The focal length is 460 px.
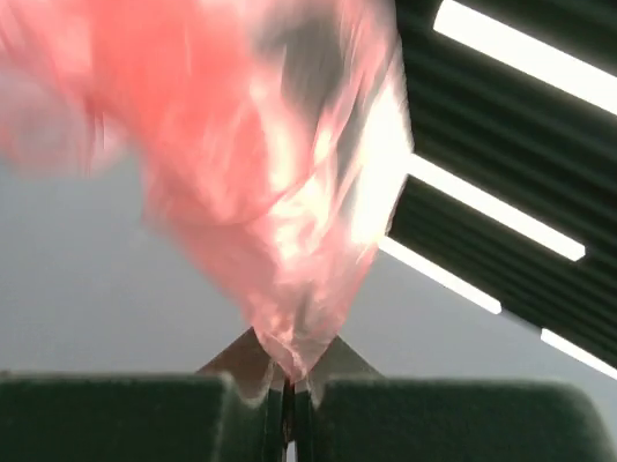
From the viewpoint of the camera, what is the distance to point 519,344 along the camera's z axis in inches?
25.19

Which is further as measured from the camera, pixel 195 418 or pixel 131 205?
pixel 131 205

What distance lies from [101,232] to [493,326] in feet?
1.984

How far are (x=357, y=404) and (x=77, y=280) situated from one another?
72.9 centimetres

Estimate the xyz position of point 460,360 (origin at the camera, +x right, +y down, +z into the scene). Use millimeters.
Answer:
(211, 181, 633)

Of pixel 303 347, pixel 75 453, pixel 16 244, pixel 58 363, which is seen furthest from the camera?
pixel 16 244

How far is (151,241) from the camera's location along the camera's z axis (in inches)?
27.48

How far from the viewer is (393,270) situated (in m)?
0.680

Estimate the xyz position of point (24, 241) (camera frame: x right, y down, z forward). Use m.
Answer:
(-0.439, 0.017, 0.684)

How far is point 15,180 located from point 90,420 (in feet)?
2.740

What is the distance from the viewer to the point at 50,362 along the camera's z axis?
0.627m

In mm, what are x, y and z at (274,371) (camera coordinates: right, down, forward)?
(-6, 25, 80)

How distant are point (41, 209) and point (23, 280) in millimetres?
115

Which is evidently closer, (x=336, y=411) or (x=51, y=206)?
(x=336, y=411)

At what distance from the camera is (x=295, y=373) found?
0.079m

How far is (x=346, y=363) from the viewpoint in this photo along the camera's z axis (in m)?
0.085

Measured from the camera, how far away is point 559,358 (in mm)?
632

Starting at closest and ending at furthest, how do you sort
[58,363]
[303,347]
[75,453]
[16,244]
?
[75,453]
[303,347]
[58,363]
[16,244]

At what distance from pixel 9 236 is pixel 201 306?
32.3cm

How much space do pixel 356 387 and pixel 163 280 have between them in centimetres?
68.4

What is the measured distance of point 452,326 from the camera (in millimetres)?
652

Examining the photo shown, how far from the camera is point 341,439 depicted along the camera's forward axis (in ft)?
0.105

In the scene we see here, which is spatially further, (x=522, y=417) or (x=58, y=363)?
(x=58, y=363)
